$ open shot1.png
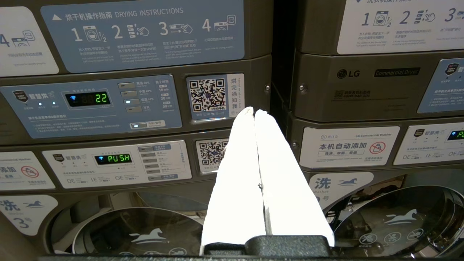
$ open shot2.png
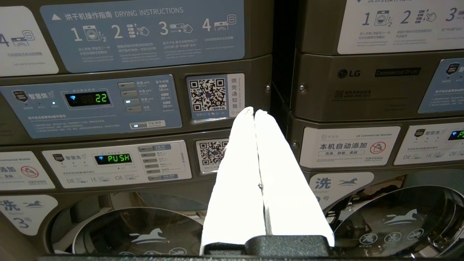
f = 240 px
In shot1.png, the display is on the left.
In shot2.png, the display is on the left.
